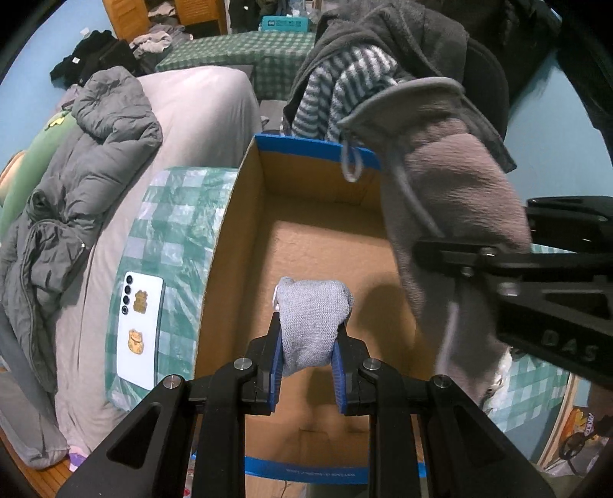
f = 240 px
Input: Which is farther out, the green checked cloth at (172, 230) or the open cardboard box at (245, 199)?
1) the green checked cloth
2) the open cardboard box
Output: 1) the green checked cloth
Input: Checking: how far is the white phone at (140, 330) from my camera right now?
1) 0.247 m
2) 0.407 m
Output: 1) 0.247 m
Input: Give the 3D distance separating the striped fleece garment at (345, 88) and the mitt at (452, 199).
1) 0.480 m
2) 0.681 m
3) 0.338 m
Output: 3) 0.338 m
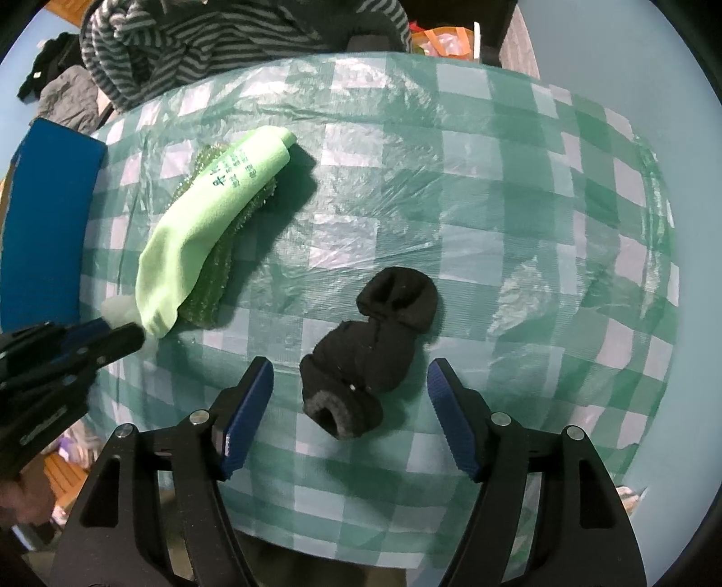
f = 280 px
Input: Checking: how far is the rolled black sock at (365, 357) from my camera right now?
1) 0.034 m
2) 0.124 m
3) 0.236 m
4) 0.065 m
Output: 2) 0.124 m
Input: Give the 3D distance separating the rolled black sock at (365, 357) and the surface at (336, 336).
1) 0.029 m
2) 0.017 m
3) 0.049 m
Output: 2) 0.017 m
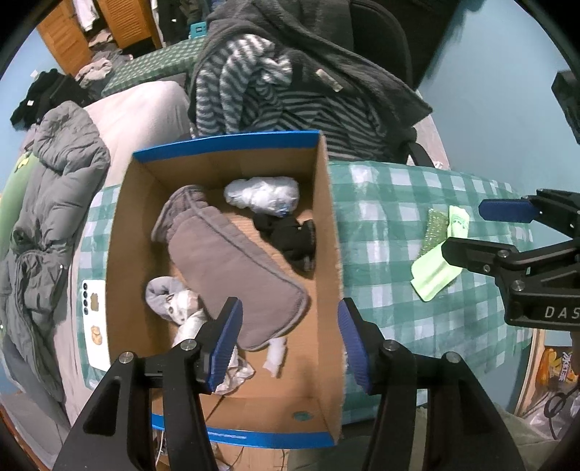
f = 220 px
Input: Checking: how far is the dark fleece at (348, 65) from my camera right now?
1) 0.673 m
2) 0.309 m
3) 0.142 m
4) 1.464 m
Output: 2) 0.309 m
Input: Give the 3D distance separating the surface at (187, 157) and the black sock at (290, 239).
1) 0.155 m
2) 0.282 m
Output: 1) 0.155 m
